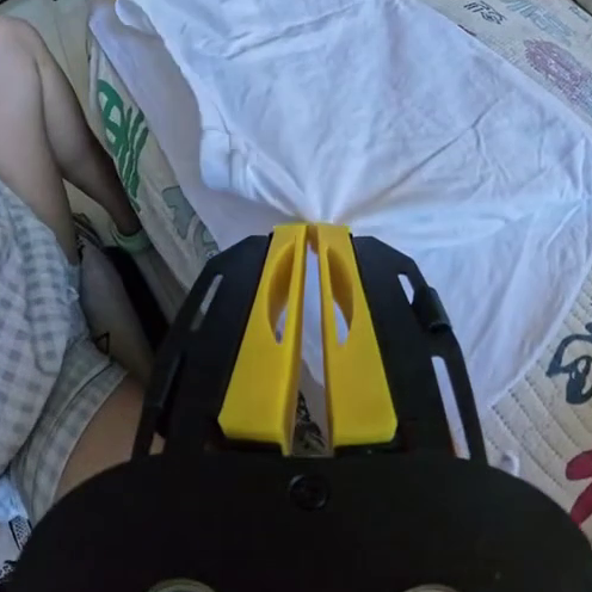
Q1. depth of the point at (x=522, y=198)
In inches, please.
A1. 9.3in from the camera.

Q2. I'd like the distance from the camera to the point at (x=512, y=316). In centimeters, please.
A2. Roughly 20.6cm.

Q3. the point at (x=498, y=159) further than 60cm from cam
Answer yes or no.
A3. No

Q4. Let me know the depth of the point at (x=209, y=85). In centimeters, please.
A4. It's about 25.8cm away.

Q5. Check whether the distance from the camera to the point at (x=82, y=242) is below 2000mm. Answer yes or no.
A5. Yes

